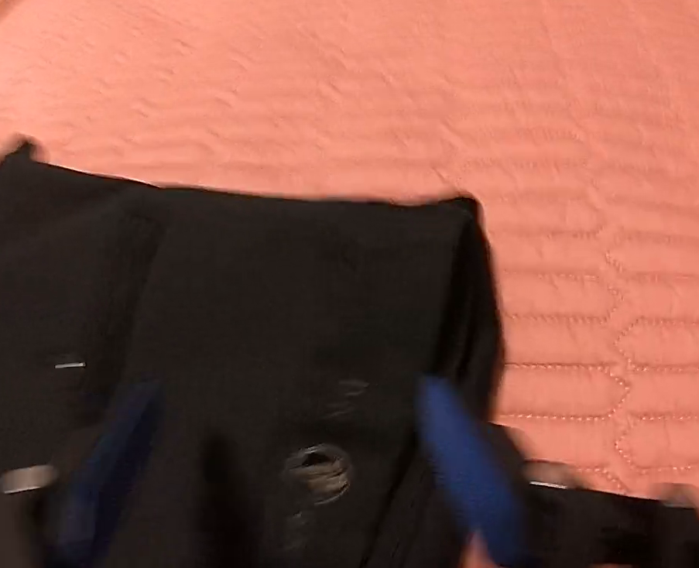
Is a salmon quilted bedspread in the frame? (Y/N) Y
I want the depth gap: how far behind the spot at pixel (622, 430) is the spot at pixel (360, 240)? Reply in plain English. The difference in camera distance, the spot at pixel (360, 240) minus the spot at pixel (622, 430), is 41 millimeters.
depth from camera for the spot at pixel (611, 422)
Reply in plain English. The estimated depth of the spot at pixel (611, 422) from the camera is 102 millimeters.
